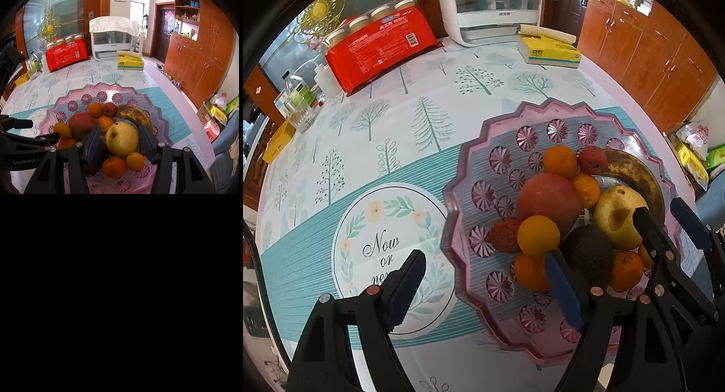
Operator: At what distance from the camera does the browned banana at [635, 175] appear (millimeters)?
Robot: 155
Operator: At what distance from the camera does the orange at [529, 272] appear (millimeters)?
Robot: 138
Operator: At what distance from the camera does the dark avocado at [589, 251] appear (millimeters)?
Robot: 138
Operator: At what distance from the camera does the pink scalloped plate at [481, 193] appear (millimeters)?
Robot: 169
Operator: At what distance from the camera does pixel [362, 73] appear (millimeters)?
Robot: 298
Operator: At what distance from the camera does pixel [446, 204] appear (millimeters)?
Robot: 145
